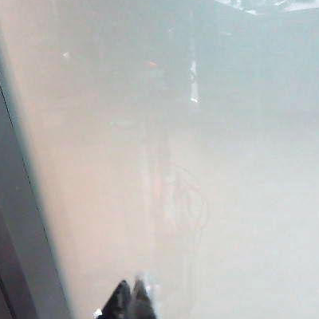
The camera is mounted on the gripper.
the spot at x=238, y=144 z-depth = 31.8 cm.
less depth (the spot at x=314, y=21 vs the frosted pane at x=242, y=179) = The spot at x=314, y=21.
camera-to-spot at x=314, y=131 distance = 30.5 cm.
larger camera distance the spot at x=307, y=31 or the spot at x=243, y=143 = The spot at x=243, y=143.
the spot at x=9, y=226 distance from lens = 35.7 cm.
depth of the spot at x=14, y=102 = 33.1 cm.
